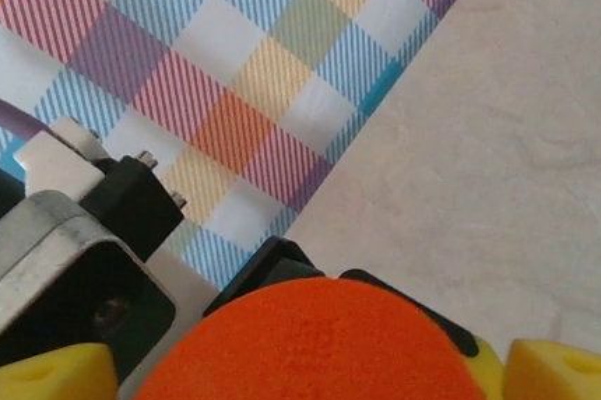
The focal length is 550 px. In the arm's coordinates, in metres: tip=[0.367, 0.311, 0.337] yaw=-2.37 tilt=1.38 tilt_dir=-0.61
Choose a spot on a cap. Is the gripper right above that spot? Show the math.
Cap: at (303, 386)
Going straight down, the gripper lands at: (305, 371)
Offset right in the picture ≈ 0.015 m
Offset up in the picture ≈ -0.013 m
Picture right, in the arm's axes = (cos(yaw), sin(yaw)) = (cos(-2.37), sin(-2.37)) = (-0.717, -0.697)
Picture up, in the arm's axes = (-sin(yaw), cos(yaw)) = (0.697, -0.717)
Move = offset right · picture right + offset up · picture up = 0.015 · (-0.717, -0.697) + (-0.013) · (0.697, -0.717) = (-0.020, -0.001) m
Target = tip + move = (0.367, 0.311) + (-0.020, -0.001) = (0.347, 0.310) m
Distance to move = √((-0.020)² + (-0.001)²) = 0.02002 m
Lined up (within 0.02 m)? 0.02002 ≥ 0.02, so no
